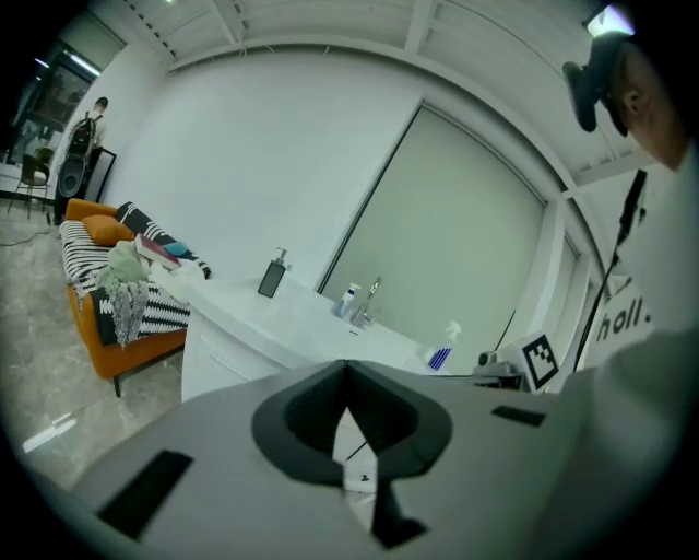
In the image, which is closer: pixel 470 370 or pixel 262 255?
pixel 262 255

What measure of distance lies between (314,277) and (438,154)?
125.4cm

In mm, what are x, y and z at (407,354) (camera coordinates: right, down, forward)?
(295, 378, 755)

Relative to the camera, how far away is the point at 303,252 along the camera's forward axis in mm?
820

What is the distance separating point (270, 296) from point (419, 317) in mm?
925

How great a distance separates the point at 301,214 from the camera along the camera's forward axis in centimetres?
81.1

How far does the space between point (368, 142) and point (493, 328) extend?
163.4 centimetres

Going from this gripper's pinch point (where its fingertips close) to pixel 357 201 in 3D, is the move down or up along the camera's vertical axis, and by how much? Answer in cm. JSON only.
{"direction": "up", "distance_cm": 45.9}

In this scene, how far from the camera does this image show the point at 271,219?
811mm

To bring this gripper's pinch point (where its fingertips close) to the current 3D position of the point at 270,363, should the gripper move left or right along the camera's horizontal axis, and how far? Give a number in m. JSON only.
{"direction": "left", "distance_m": 0.204}

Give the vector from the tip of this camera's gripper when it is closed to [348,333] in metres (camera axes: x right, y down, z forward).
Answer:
(-0.008, 0.184, 0.597)

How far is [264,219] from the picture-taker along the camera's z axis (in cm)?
81.1

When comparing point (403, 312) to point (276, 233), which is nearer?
point (276, 233)

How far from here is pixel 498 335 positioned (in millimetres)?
1078

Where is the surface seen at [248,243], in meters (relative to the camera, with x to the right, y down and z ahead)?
(-0.555, -0.200, 0.818)

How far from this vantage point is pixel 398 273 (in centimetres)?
102.5

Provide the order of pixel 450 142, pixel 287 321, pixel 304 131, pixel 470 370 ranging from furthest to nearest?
pixel 470 370
pixel 450 142
pixel 304 131
pixel 287 321

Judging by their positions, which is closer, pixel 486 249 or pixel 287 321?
pixel 287 321

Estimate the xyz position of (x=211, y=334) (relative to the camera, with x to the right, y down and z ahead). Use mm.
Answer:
(-374, 149, 360)

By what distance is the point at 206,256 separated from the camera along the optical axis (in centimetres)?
81.9

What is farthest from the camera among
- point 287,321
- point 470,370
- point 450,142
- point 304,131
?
point 470,370

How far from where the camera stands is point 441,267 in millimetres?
1022

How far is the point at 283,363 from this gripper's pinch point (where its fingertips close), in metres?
0.306

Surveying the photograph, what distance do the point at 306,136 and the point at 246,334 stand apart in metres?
1.086

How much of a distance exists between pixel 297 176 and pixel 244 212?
0.366 m

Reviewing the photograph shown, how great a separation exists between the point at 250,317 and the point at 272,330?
0.067 metres

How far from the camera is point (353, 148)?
79.4cm
